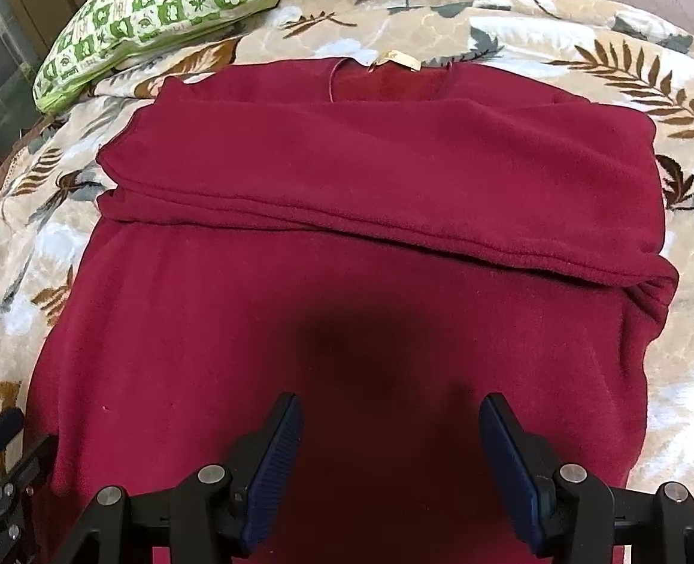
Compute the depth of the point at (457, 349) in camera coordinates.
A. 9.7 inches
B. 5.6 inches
B. 5.6 inches
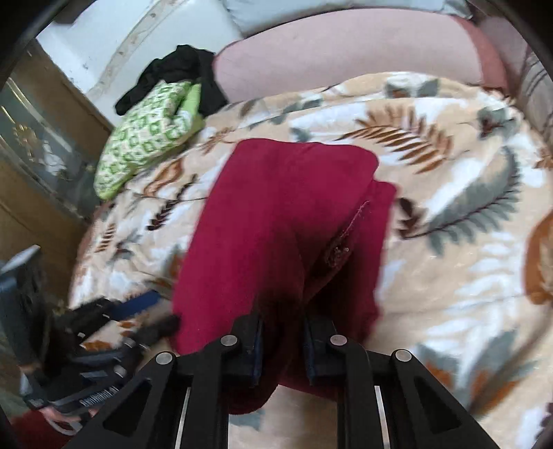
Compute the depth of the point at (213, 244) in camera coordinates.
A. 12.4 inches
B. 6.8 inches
B. 6.8 inches
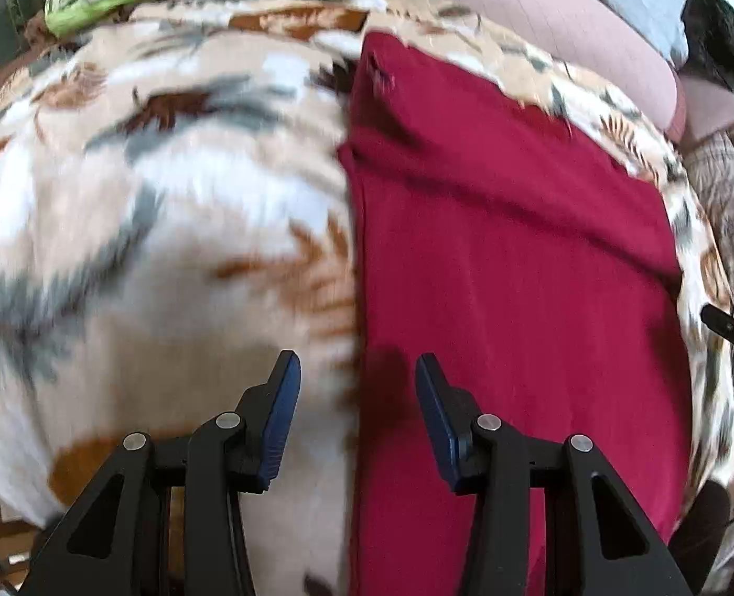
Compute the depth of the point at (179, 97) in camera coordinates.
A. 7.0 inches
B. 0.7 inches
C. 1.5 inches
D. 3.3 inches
A. 7.0 inches
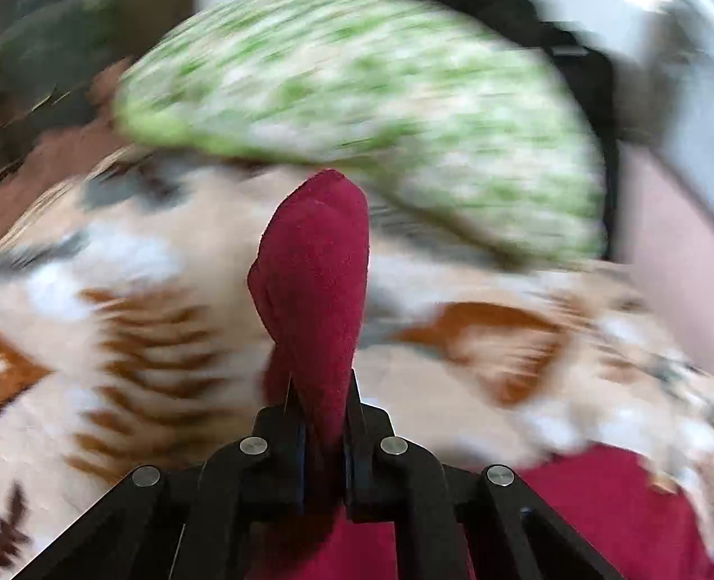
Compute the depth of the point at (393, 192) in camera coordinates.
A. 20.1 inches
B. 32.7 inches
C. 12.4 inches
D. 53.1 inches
C. 12.4 inches
